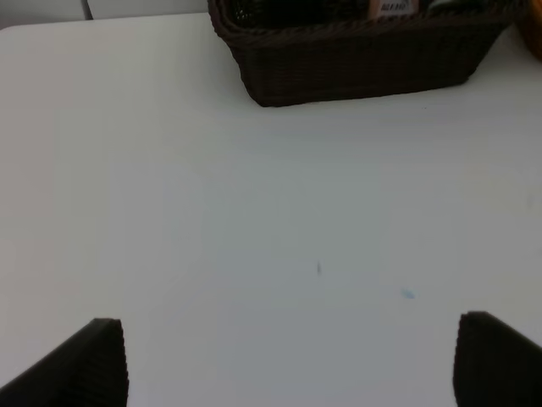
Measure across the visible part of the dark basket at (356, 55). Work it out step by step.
True size: about 24.8 cm
Opposite edges: (232, 52), (486, 52)
Size in pixels = 486 - 232 = 254 px
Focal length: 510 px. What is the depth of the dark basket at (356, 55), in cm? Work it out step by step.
Distance = focal length * true size / size in pixels = 510 * 24.8 / 254 = 49.8 cm
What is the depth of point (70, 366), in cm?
9.5
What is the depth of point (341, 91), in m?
0.53
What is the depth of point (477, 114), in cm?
52.5
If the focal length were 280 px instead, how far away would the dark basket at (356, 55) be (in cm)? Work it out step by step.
Distance = focal length * true size / size in pixels = 280 * 24.8 / 254 = 27.3 cm
